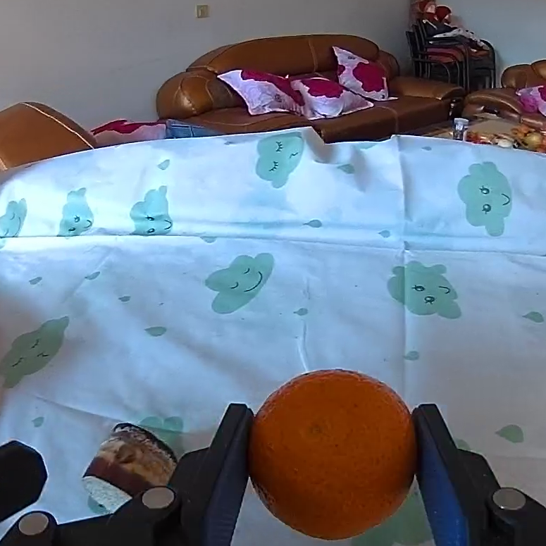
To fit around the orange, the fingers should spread four centimetres.
